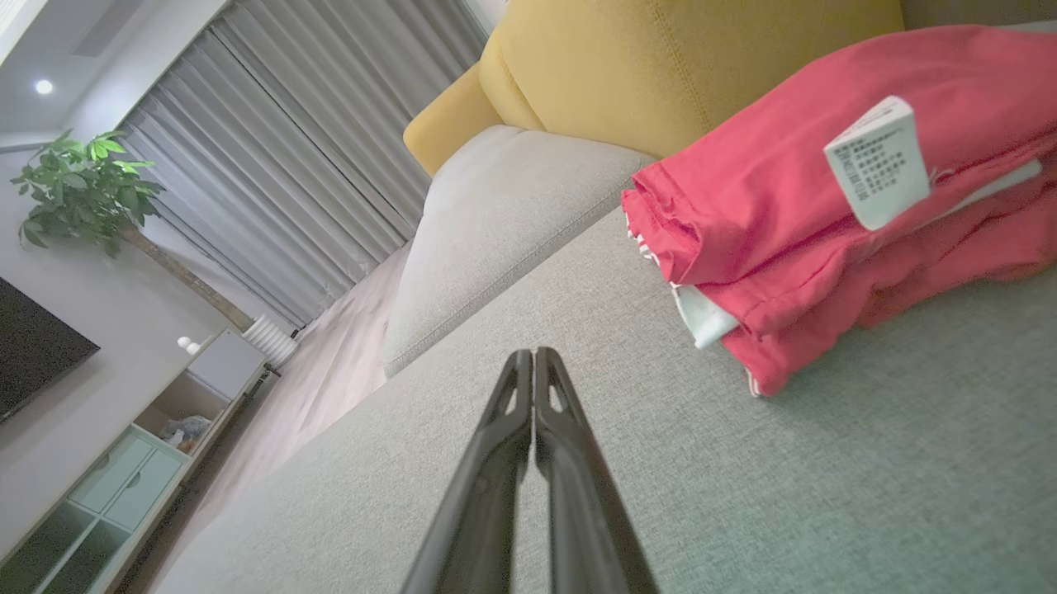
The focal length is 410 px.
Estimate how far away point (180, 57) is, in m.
2.812
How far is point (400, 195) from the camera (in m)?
3.496
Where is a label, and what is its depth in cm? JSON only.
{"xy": [875, 159], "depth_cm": 13.3}
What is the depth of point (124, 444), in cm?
180.7
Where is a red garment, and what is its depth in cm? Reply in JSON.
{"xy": [746, 225], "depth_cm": 15.8}
